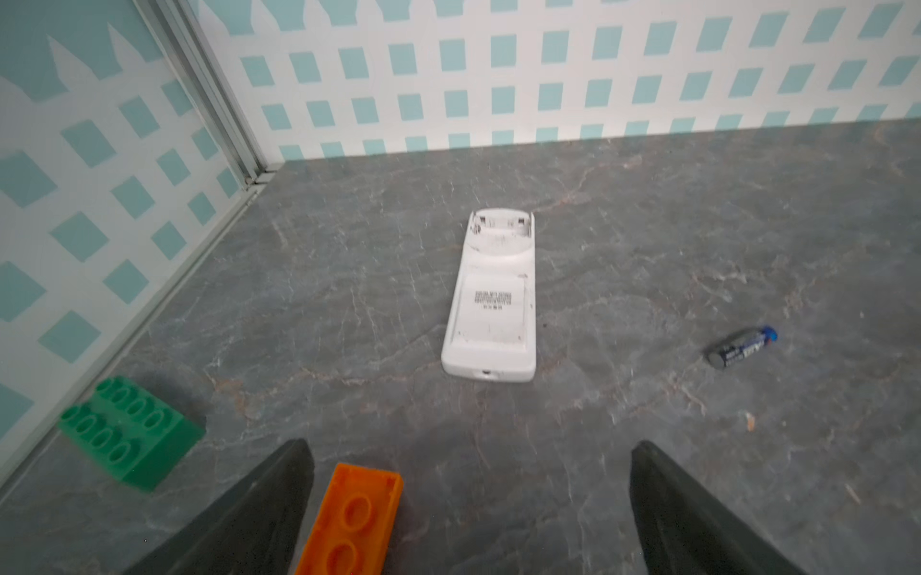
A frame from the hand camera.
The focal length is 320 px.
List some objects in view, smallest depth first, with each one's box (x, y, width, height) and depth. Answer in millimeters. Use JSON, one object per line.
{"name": "orange toy brick", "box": [295, 463, 108, 112], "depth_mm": 134}
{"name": "green toy brick", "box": [58, 376, 146, 115], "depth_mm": 163}
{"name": "blue battery", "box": [707, 326, 71, 43], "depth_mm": 187}
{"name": "white remote control", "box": [441, 208, 95, 174], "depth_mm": 194}

